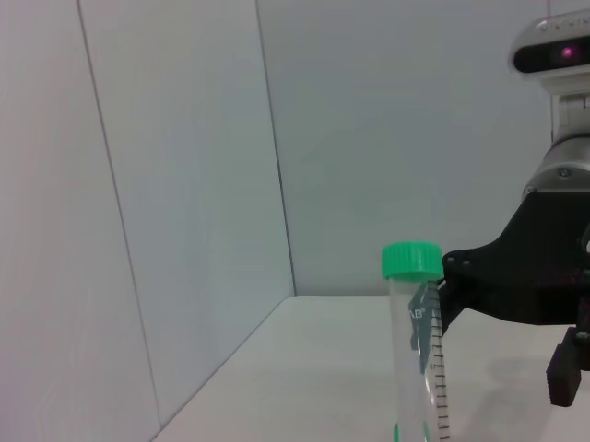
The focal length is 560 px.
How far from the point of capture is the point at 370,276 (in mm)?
836

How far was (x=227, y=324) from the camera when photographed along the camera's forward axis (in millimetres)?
684

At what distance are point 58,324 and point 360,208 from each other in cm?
48.1

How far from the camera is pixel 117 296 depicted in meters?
0.494

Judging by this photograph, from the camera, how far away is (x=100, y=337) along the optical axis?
18.61 inches

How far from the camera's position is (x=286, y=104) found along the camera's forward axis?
80.0 centimetres

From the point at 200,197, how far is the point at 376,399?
283mm

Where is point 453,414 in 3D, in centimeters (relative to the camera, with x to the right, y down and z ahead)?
(15.2, 17.8, 52.5)

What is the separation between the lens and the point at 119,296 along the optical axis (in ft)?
1.629

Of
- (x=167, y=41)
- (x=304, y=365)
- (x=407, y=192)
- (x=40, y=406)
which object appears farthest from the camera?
(x=407, y=192)

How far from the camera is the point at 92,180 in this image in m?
0.465

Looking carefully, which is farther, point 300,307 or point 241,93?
point 300,307

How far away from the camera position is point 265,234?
790 mm

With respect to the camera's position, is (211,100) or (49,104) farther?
(211,100)

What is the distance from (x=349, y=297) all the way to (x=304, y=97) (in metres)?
0.305

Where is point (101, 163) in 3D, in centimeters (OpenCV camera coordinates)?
(-15.8, -5.1, 47.7)

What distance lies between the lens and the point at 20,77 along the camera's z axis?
400 millimetres

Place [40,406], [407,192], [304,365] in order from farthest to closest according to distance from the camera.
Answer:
[407,192] > [304,365] > [40,406]

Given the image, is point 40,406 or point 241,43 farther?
point 241,43

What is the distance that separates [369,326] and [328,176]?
22.1 cm

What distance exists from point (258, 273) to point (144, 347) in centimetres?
26.2

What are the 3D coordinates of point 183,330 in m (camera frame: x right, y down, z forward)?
(-0.110, 0.112, 0.593)

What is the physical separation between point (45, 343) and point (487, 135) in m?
0.569
